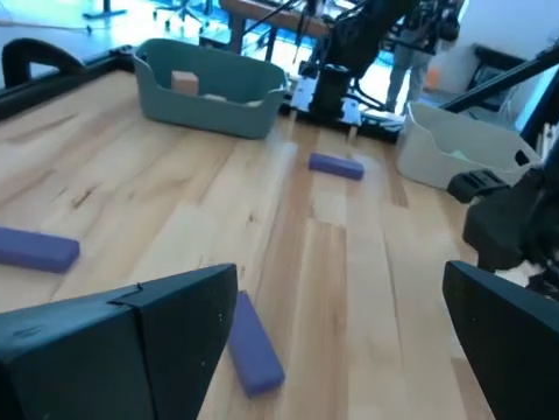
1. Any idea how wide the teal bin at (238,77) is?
18.5 centimetres
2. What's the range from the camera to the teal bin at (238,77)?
59.8 centimetres
